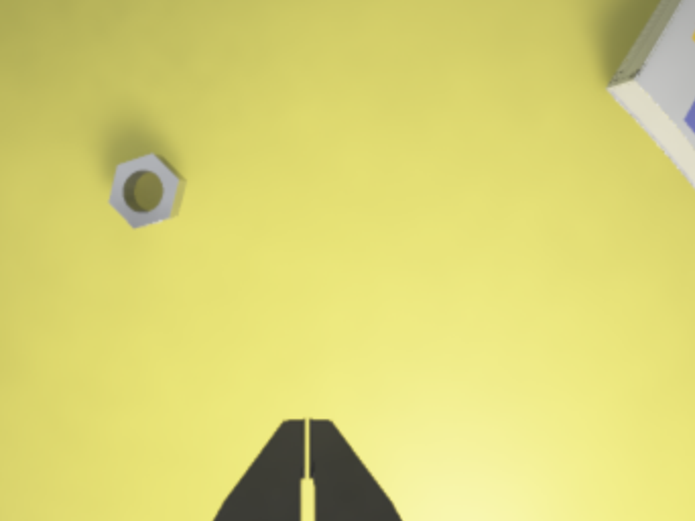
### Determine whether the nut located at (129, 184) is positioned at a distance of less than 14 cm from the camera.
No

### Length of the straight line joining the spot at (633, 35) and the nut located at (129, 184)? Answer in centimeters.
Roughly 28.7 cm

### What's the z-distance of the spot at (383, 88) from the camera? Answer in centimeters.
Roughly 25.0 cm

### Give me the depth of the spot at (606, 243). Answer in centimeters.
Roughly 26.7 cm

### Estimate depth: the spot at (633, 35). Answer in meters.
Roughly 0.254 m

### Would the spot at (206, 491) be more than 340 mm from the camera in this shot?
No

